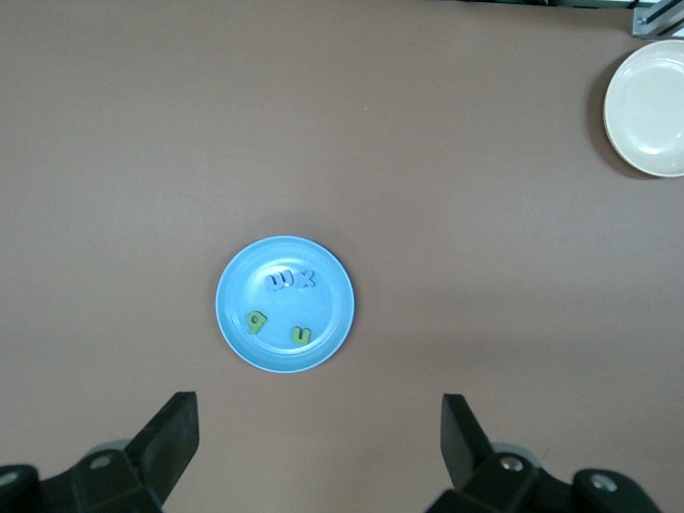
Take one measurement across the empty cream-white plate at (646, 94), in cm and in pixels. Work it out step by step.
Physical size ≈ 18.3 cm
Edges: (643, 46), (643, 172)
Size in pixels = 172 − 46 = 126 px
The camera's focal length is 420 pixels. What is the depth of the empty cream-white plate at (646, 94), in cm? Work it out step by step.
Distance = focal length × physical size ÷ size in pixels = 420 × 18.3 ÷ 126 = 61.0 cm
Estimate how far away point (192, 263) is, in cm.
61.6
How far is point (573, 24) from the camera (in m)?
0.62
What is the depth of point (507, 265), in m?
0.63
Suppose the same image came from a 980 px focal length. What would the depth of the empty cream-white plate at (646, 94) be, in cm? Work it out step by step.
Distance = focal length × physical size ÷ size in pixels = 980 × 18.3 ÷ 126 = 142.3 cm
